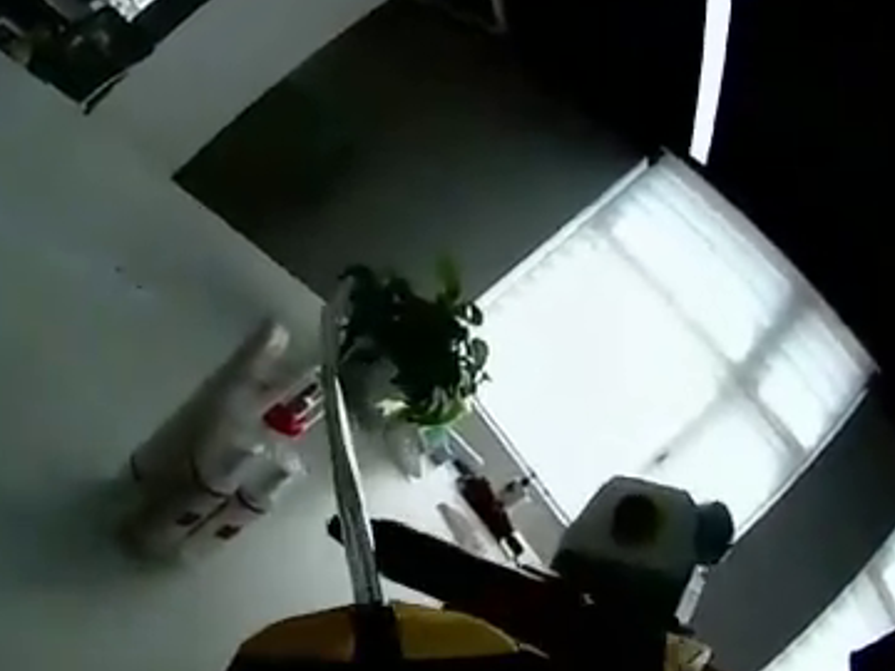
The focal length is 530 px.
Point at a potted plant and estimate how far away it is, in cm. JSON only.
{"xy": [423, 339], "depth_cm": 107.7}
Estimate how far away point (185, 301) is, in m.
0.71
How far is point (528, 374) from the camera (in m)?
2.57
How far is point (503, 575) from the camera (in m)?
0.23
